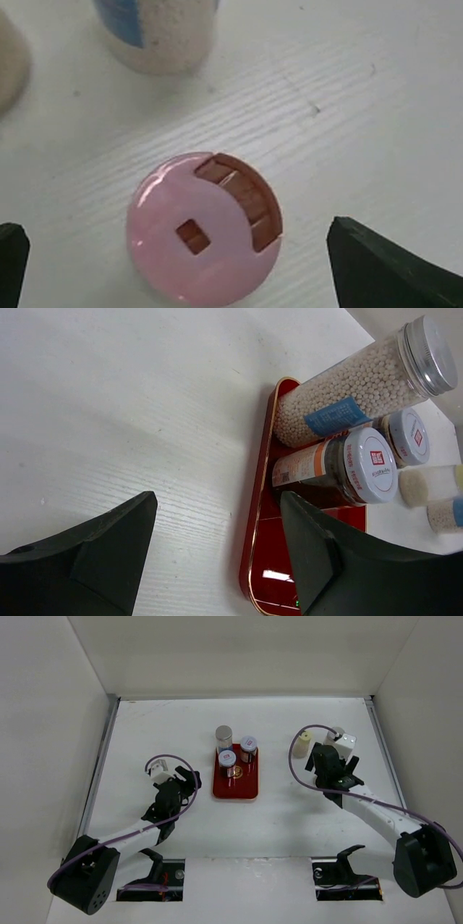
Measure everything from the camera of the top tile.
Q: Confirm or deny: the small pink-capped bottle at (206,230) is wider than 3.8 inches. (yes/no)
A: No.
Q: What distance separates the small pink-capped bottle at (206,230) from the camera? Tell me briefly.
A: Looking through the camera, the small pink-capped bottle at (206,230) is about 6.1 inches away.
